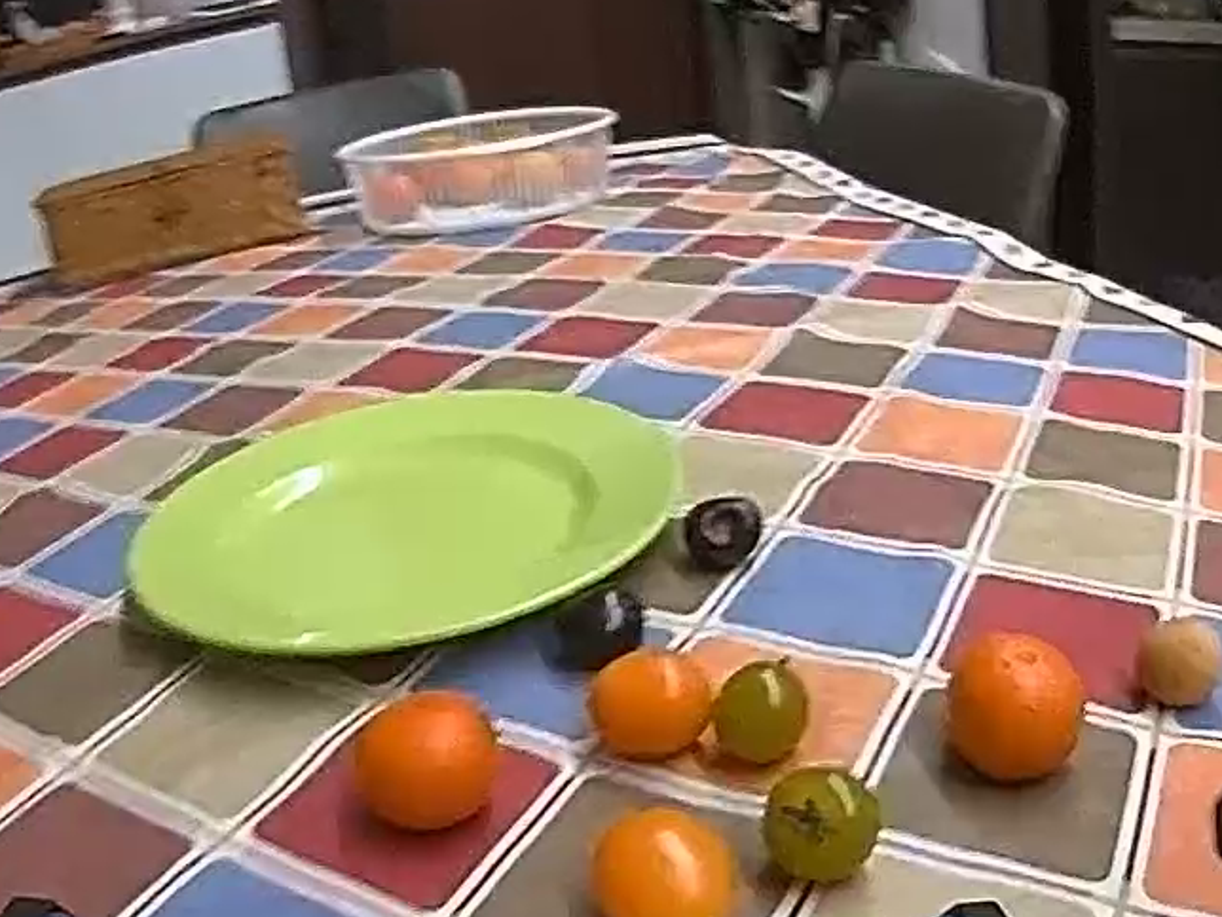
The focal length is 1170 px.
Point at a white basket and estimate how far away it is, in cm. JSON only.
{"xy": [477, 168], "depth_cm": 95.8}
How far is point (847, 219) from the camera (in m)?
0.857
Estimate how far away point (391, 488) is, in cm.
49.4
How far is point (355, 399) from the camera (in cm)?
62.0
